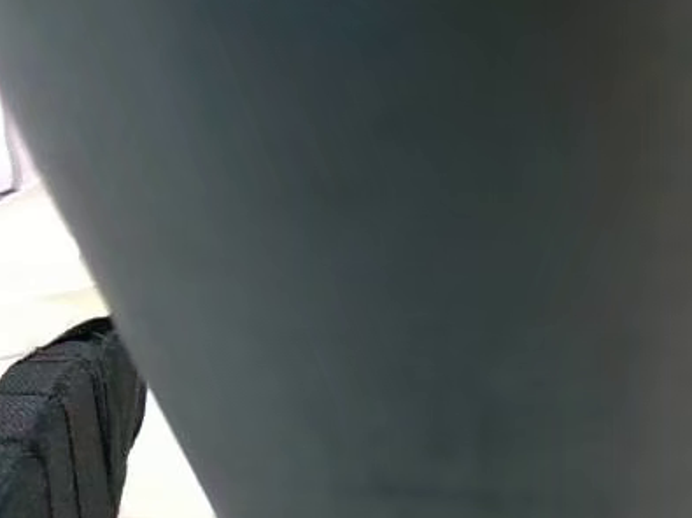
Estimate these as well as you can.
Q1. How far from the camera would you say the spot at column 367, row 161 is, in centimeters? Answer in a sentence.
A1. The camera is separated from the spot at column 367, row 161 by 4.0 cm.

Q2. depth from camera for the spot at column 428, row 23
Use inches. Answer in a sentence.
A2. The camera sees the spot at column 428, row 23 at a depth of 1.4 in.

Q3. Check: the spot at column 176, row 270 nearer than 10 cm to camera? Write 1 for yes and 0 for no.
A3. 1

